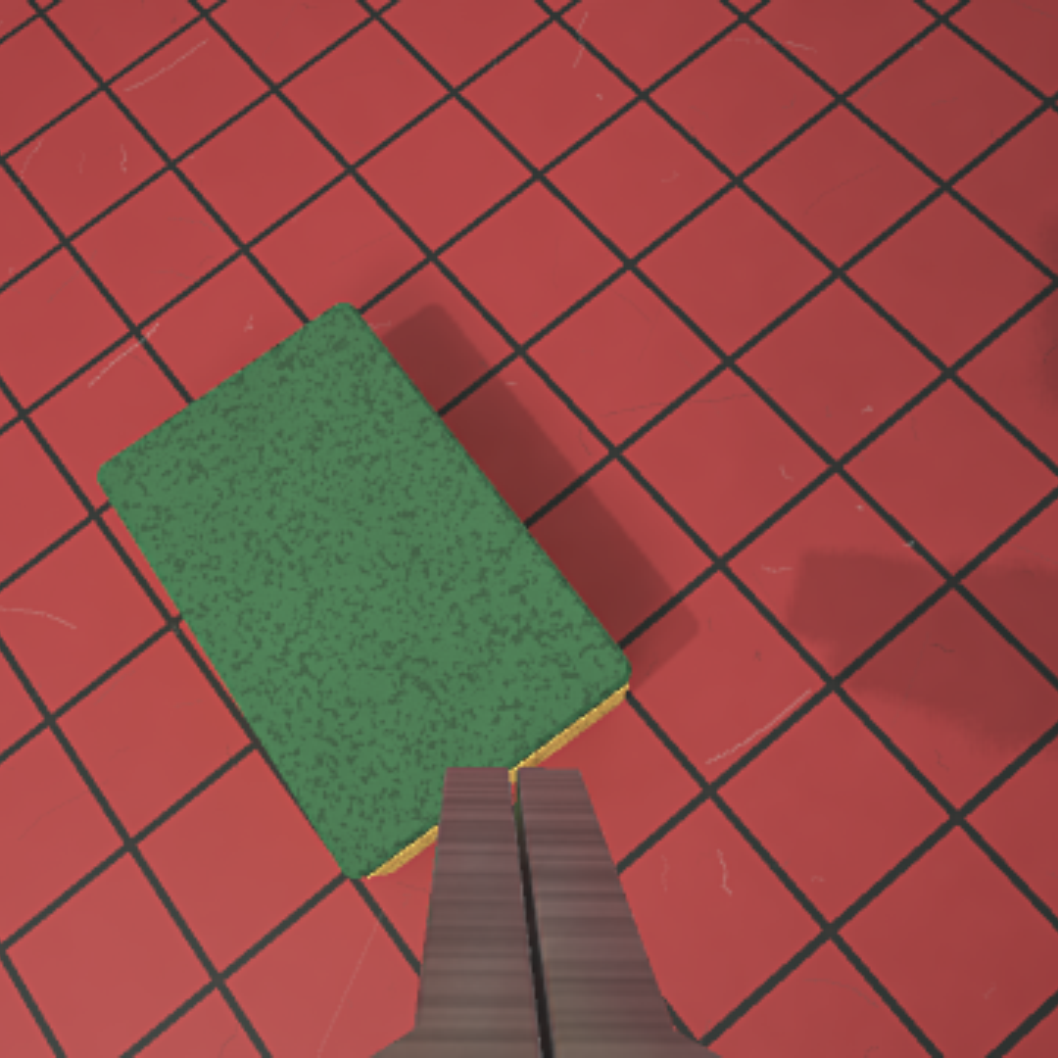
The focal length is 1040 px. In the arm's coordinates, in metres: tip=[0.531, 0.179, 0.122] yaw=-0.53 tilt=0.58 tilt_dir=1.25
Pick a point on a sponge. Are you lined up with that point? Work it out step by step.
Sponge: pixel (360, 589)
Spot straight below the gripper: (547, 837)
Error right in the picture: about -0.032 m
Error up in the picture: about 0.044 m
Picture right, in the arm's axes = (cos(yaw), sin(yaw)) = (cos(-0.53), sin(-0.53)) = (0.863, -0.506)
Picture up, in the arm's axes = (-sin(yaw), cos(yaw)) = (0.506, 0.863)
Move = error right * picture right + error up * picture up = -0.032 * (0.863, -0.506) + 0.044 * (0.506, 0.863) = (-0.005, 0.054) m
Target = tip + move = (0.531, 0.179) + (-0.005, 0.054) = (0.526, 0.233) m
Length of the move = sqrt((-0.005)^2 + 0.054^2) = 0.054 m
Lined up (within 0.02 m)? 0.054 >= 0.02, so no
